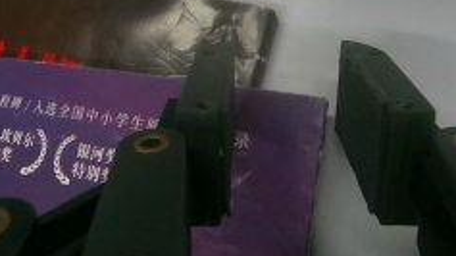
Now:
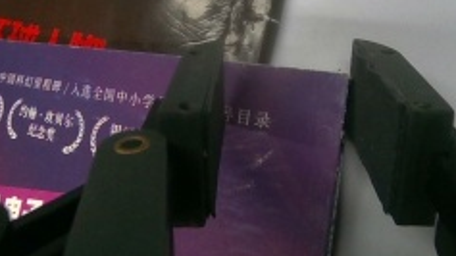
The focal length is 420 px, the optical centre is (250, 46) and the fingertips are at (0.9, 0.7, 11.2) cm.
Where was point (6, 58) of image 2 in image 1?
out of view
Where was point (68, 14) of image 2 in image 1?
[38, 33]
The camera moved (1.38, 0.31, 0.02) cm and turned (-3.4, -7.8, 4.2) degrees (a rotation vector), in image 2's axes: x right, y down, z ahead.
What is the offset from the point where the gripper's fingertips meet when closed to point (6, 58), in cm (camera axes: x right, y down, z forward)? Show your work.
Same point in image 1: out of view, so can't triangulate
Depth: about 15.8 cm
Right of the camera = (x - centre x) * depth / focal length = (6 - 250) * 15.8 / 420 = -9.2 cm
Down from the camera = (y - centre y) * depth / focal length = (58 - 46) * 15.8 / 420 = 0.5 cm
From the fingertips = (right, down, depth) - fingertips = (-9.2, 0.5, 15.8) - (0.9, 0.7, 11.2) = (-10.1, -0.2, 4.6) cm
Would the fingertips close on that exact spot? no
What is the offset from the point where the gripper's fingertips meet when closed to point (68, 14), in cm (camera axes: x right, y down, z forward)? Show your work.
Same point in image 1: (38, 33)
Lens distortion: small
Corrected for the turn = (38, 33) rotated by (3.4, 7.8, -4.2) degrees = (104, 22)
Parallax in x = 104 - 68 = 36 px
Pixels from centre = 104 - 250 = -146 px
Depth = (focal length * move right - pixels from centre * move ahead) / parallax = (420 * 1.38 - (-146) * 0.02) / 36 = (579.6 - (-2.92)) / 36 = 582.52 / 36 = 16.2 cm
Right of the camera = (x - centre x) * depth / focal length = (68 - 250) * 16.2 / 420 = -7.0 cm
Down from the camera = (y - centre y) * depth / focal length = (14 - 46) * 16.2 / 420 = -1.2 cm
From the fingertips = (right, down, depth) - fingertips = (-7.0, -1.2, 16.2) - (0.9, 0.7, 11.2) = (-7.9, -1.9, 5.0) cm
Would the fingertips close on that exact spot? no
